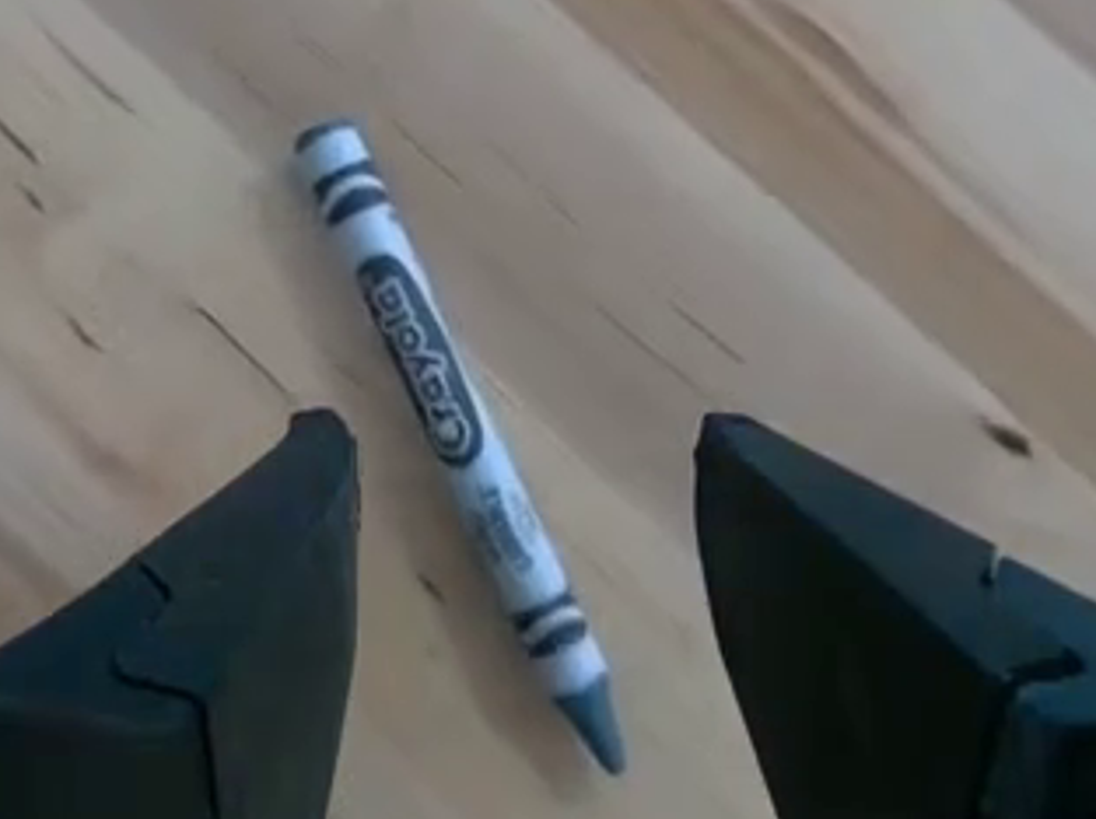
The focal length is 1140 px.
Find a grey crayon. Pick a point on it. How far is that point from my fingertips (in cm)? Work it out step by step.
Where the fingertips would meet: pixel (549, 461), depth ≈ 10.9 cm
Grey crayon: pixel (453, 439), depth ≈ 14.7 cm
Forward = object depth − fingertip depth = 14.7 − 10.9 = 3.8 cm
Right of the fingertips ≈ -0.9 cm
Down from the fingertips ≈ 0.4 cm
Distance = √(forward² + right² + down²) = √(3.8² + (-0.9)² + 0.4²) = 3.9 cm
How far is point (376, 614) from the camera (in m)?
0.150
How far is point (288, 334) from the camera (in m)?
0.153
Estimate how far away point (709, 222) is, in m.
0.156
